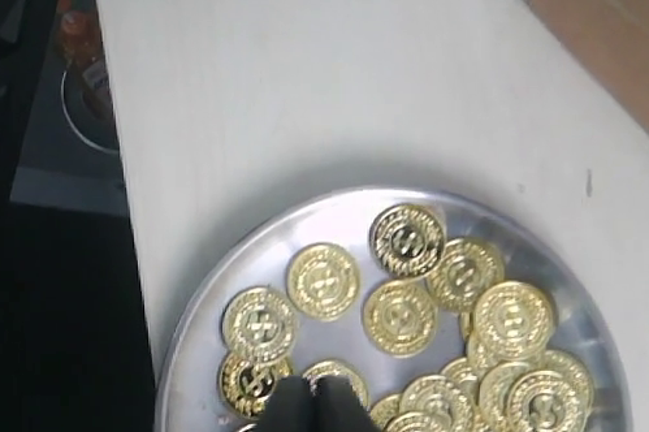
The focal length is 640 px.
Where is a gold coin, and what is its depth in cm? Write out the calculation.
Pixel: (324, 276)
Endpoints: (322, 243), (322, 319)
Apparent size = 319 - 243 = 76 px
True size ≈ 3.5 cm
Depth = focal length · true size / apparent size = 640 · 3.5 / 76 = 29.5 cm
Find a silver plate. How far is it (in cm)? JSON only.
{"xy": [194, 423], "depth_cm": 28.2}
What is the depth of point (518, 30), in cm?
32.5
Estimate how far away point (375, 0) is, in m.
0.328
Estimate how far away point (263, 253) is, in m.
0.296
